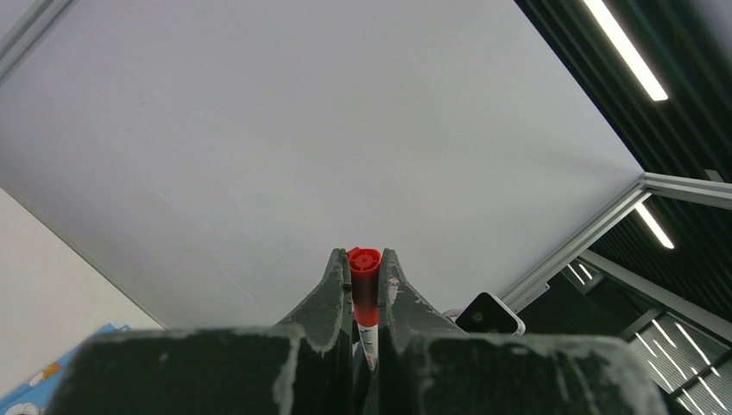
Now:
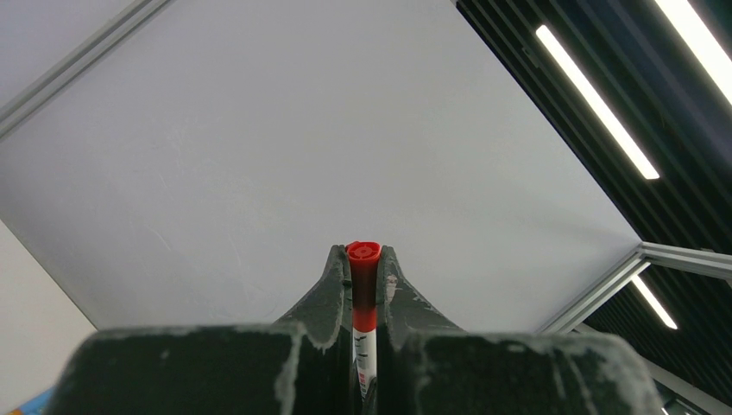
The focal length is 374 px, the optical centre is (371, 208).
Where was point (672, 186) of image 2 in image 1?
[683, 110]
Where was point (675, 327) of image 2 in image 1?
[672, 246]
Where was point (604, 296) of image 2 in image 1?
[606, 227]
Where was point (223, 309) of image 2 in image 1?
[232, 259]
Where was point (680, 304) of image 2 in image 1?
[680, 227]
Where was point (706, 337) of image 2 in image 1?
[702, 256]
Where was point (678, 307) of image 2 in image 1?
[677, 229]
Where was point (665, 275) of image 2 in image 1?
[668, 202]
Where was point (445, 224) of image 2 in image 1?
[446, 165]
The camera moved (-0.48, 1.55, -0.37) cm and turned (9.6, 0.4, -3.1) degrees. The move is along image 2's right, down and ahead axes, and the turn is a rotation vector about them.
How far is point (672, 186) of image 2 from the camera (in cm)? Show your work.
In image 1: (683, 110)
Lens distortion: small
Without the rotation = (683, 110) rotated by (-9.6, -0.4, 3.1) degrees = (674, 191)
Disparity in y = 191 − 186 = 5 px, too small to triangulate
Depth ≈ 211.2 cm
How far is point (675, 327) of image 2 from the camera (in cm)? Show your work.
In image 1: (672, 246)
Lens distortion: small
Without the rotation = (672, 246) rotated by (-9.6, -0.4, 3.1) degrees = (674, 328)
Disparity in x = 674 − 675 = -1 px, too small to triangulate
Depth ≈ 306.2 cm
